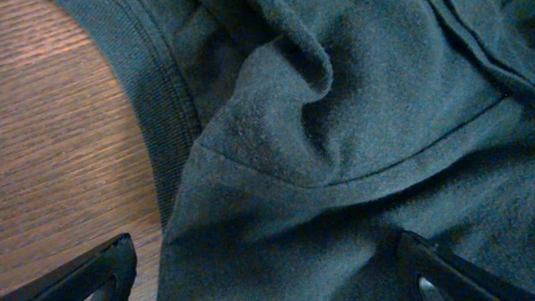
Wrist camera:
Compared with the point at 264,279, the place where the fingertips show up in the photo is higher.
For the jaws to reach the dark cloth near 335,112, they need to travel 2.7 centimeters right, 3.9 centimeters up and 3.1 centimeters forward.
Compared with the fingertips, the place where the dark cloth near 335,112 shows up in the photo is higher.
